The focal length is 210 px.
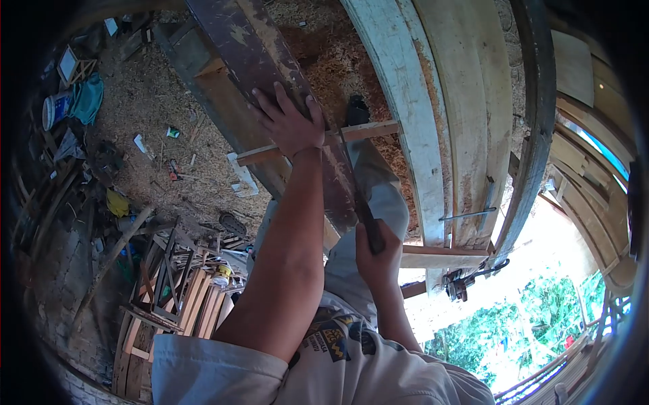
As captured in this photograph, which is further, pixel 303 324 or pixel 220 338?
pixel 303 324

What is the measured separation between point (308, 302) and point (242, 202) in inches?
52.40

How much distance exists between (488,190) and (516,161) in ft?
1.25

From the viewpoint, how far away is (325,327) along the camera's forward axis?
239 millimetres

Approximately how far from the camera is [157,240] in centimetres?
153.2

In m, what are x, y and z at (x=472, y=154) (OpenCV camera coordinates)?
(0.423, -0.158, 0.484)

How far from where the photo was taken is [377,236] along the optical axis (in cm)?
32.7

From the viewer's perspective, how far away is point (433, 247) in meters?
0.78

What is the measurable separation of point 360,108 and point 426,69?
480 mm

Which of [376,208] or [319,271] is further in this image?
[376,208]

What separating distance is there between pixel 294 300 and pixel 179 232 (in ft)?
6.41

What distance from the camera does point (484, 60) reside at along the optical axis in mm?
292

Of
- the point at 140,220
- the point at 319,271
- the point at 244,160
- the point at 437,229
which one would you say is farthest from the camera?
the point at 140,220

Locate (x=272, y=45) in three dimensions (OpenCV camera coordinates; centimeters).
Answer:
(-10.7, -31.5, 29.8)

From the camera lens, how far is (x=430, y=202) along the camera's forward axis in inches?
24.52

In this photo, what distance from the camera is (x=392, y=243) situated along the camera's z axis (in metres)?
0.32

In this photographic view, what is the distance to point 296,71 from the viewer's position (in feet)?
1.14

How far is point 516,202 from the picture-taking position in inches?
25.04

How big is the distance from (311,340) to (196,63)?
58.3cm

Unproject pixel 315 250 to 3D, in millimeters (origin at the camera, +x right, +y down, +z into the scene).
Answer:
(-15, 51, 252)

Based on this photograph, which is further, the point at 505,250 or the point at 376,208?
the point at 505,250

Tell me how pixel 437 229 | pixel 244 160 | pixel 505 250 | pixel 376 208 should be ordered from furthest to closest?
1. pixel 505 250
2. pixel 437 229
3. pixel 376 208
4. pixel 244 160

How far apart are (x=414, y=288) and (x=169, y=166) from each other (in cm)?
200.8
